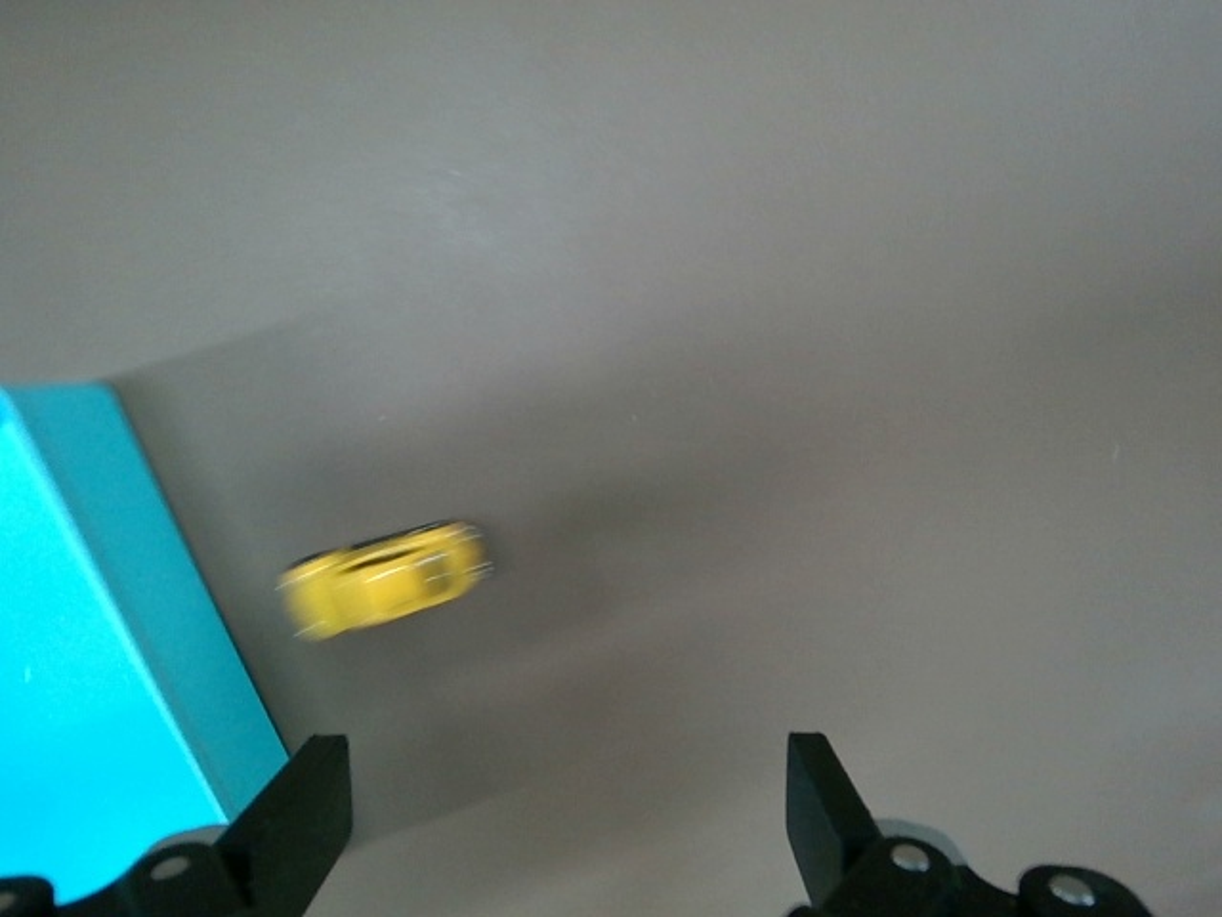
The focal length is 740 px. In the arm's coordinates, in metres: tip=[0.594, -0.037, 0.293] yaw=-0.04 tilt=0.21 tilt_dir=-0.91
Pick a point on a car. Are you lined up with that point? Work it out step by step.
Car: pixel (382, 579)
Going straight down, the gripper lands at: (532, 454)
Offset right in the image ≈ -0.086 m
Offset up in the image ≈ -0.056 m
Image right, in the arm's axes = (cos(yaw), sin(yaw)) = (cos(-0.04), sin(-0.04)) = (0.999, -0.040)
Image up, in the arm's axes = (-sin(yaw), cos(yaw)) = (0.040, 0.999)
Move = offset right × image right + offset up × image up = -0.086 × (0.999, -0.040) + (-0.056) × (0.040, 0.999) = (-0.088, -0.053) m
New position = tip + move = (0.594, -0.037) + (-0.088, -0.053) = (0.506, -0.090) m
Distance to move = √((-0.088)² + (-0.053)²) = 0.103 m
Lined up (within 0.02 m)? 0.103 ≥ 0.02, so no
